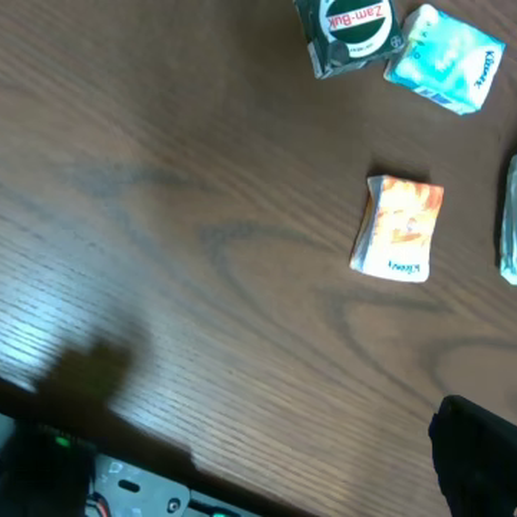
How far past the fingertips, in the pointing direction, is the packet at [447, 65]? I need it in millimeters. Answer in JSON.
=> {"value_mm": 295}
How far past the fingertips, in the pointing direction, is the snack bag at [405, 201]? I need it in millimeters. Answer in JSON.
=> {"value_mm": 250}
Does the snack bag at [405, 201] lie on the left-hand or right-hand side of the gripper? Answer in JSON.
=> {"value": "right"}
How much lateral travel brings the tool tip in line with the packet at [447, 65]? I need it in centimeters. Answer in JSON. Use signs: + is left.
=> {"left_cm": -17.8}
